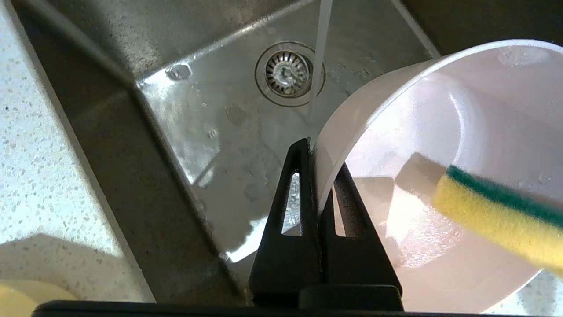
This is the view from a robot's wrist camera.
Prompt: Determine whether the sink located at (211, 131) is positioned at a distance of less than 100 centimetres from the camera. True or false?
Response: true

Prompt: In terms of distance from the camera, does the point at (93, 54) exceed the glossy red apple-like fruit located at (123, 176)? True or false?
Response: not visible

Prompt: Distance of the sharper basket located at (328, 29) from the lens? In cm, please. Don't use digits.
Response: not visible

